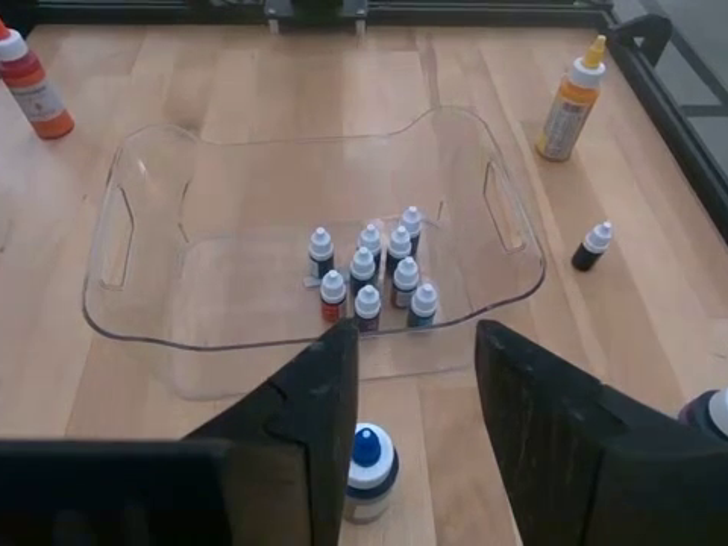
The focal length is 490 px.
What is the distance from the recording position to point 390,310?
380 millimetres

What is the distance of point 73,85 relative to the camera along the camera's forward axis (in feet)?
1.790

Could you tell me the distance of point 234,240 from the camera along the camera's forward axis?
1.378 feet

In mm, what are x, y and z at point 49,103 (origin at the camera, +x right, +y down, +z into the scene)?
(-297, -160, 464)

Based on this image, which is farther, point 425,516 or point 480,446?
point 480,446

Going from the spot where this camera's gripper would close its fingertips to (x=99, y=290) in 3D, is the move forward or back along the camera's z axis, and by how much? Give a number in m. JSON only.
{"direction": "forward", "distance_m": 0.175}

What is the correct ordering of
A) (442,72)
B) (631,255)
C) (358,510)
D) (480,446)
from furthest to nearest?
1. (442,72)
2. (631,255)
3. (480,446)
4. (358,510)

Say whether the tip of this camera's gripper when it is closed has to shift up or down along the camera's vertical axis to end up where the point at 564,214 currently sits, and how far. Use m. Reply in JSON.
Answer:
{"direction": "up", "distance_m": 0.073}

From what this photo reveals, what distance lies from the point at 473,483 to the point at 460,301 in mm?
138

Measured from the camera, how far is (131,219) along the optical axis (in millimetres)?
341

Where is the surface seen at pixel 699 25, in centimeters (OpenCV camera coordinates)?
(178.9, -131.9, 258.7)

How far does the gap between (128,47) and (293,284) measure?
16.37 inches

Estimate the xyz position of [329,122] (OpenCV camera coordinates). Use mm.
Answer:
(-36, -159, 521)

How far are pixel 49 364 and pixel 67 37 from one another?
1.519 feet

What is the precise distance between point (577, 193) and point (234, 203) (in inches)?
12.70

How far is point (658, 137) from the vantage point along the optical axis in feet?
1.726

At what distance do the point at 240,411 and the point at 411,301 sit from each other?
291 mm

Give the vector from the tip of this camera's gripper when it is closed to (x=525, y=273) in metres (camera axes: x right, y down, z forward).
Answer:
(0.098, -0.018, 0.223)

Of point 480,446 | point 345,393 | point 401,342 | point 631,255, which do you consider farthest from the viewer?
point 631,255

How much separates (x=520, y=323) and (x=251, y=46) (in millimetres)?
469

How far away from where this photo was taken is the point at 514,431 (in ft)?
0.270

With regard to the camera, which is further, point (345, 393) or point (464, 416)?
point (464, 416)

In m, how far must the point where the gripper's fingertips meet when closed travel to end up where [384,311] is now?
0.271

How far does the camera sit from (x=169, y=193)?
42.9cm

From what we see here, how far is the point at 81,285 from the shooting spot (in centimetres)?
38.8

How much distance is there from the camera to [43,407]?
32.8 centimetres

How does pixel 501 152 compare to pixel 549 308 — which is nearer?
pixel 549 308
